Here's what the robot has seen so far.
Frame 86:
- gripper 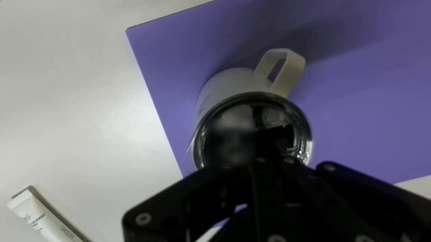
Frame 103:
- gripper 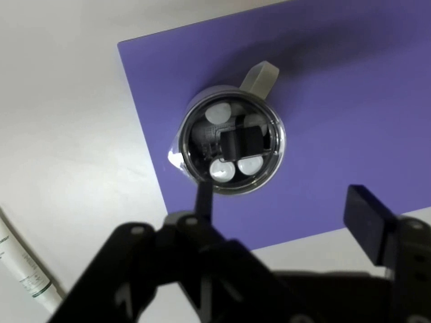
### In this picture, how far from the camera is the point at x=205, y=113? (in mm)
It's about 259 millimeters away.

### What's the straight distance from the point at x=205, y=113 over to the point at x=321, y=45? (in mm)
I'd say 167 millimeters.

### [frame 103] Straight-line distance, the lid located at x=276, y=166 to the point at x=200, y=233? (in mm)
Estimated: 168 millimeters.

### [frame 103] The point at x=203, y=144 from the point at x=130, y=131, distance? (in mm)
Roughly 120 millimeters.

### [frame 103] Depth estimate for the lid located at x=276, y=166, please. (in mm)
Approximately 272 millimeters.

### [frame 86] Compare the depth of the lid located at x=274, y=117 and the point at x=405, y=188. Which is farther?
The point at x=405, y=188 is more distant.

